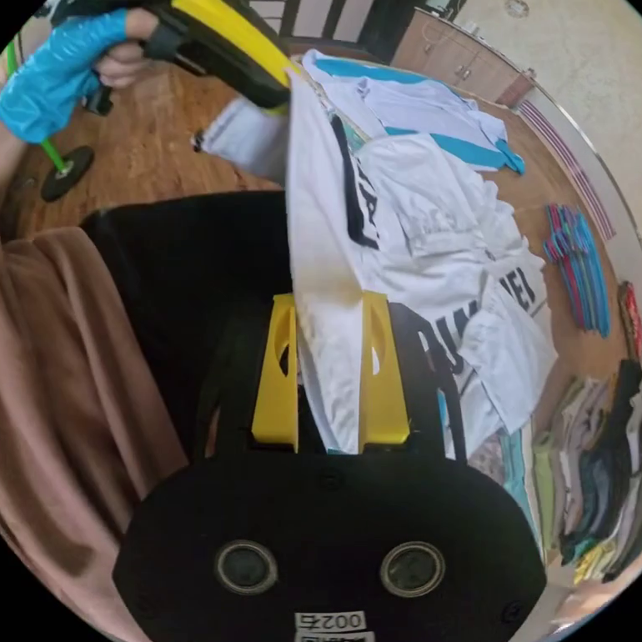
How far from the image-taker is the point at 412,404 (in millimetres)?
68

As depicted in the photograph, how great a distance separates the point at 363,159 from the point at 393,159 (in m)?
0.065

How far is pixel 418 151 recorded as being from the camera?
0.363 m

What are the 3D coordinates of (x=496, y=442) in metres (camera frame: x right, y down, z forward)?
(0.381, 0.279, 0.391)

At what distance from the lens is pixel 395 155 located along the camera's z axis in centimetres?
36.3

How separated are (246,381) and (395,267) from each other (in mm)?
281

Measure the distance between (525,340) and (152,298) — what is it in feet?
1.802

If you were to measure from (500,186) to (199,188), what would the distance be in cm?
115.0

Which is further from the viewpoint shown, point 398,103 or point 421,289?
point 398,103

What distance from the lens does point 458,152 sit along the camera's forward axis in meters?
0.439

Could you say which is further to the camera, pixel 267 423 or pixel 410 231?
pixel 410 231

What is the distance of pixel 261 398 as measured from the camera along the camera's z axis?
0.233 ft

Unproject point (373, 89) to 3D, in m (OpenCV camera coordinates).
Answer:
(0.117, -0.533, 0.365)

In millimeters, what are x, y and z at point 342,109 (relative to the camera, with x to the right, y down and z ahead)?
(43, -460, 379)

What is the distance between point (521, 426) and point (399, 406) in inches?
19.09

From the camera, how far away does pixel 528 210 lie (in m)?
0.485

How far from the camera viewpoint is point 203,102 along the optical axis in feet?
3.122

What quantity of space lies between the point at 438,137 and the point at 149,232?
2.134 feet

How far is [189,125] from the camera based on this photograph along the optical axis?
90.0 cm

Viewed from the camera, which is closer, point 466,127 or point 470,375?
point 470,375

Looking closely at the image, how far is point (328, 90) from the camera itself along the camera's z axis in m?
0.379

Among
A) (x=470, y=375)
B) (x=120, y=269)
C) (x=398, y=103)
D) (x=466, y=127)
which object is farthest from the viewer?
(x=466, y=127)

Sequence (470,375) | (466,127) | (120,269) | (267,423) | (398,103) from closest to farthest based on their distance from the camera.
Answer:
(267,423)
(120,269)
(470,375)
(398,103)
(466,127)
